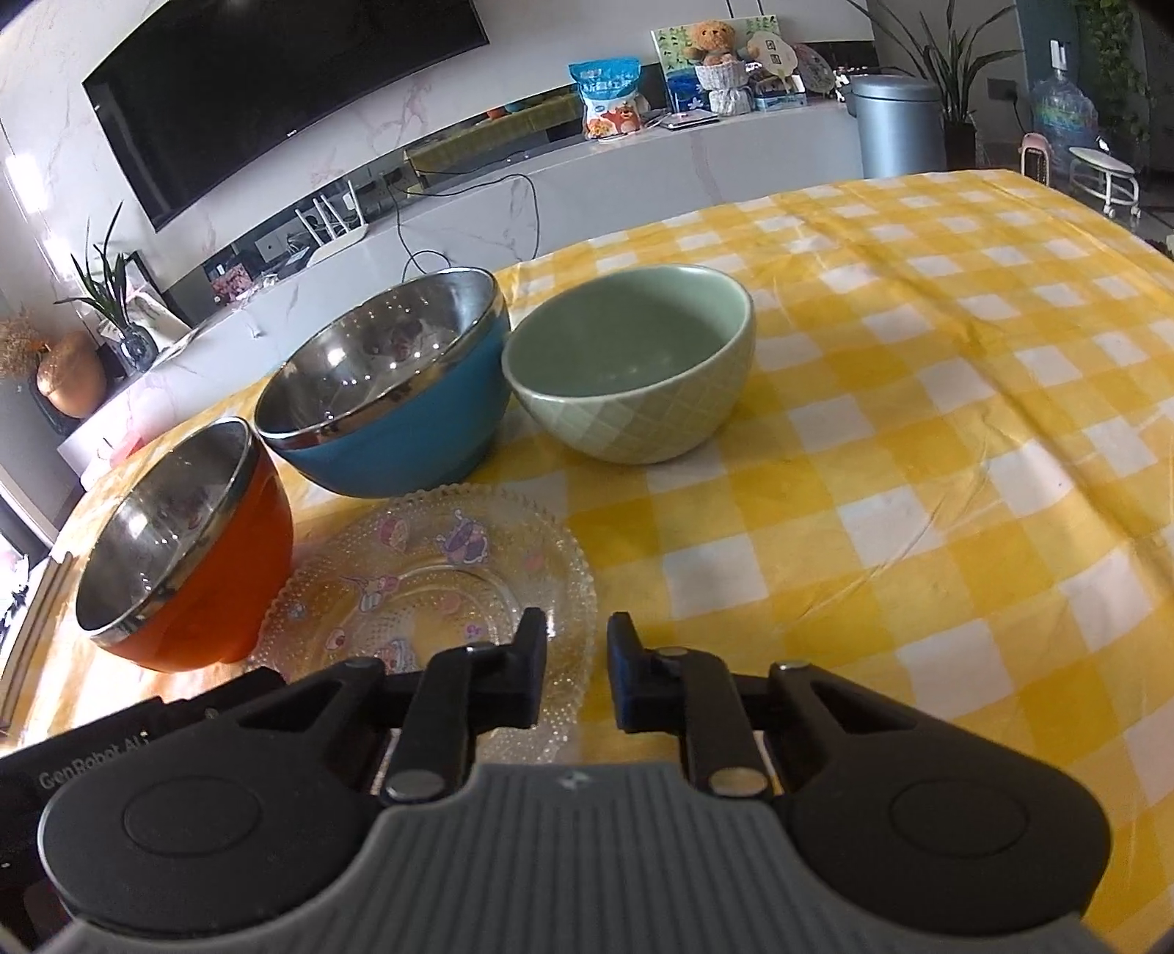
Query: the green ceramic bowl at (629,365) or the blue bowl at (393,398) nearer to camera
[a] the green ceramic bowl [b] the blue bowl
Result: b
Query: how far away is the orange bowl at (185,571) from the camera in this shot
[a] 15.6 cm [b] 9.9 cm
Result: a
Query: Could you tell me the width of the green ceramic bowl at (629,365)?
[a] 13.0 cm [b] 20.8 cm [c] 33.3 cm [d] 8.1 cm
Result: d
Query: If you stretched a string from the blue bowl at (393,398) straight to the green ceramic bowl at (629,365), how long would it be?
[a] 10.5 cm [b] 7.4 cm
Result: a
